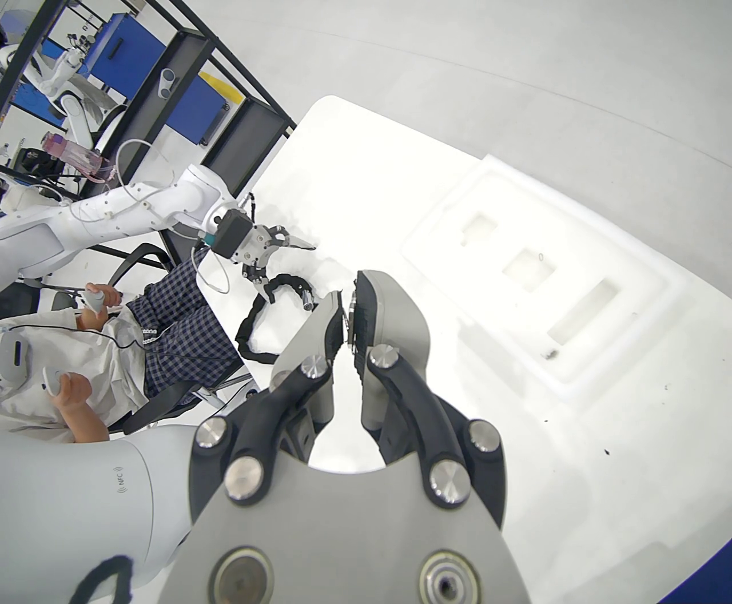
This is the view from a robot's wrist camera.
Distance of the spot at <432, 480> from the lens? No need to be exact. 6 centimeters
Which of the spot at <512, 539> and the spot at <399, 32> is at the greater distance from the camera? The spot at <399, 32>
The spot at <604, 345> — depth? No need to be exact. 31 centimeters
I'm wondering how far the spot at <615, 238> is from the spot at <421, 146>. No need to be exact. 35 centimeters
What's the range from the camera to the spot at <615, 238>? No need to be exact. 32 centimeters
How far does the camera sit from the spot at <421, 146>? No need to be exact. 51 centimeters
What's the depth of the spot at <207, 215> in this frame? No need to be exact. 47 centimeters
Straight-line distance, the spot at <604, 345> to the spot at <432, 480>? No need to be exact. 38 centimeters
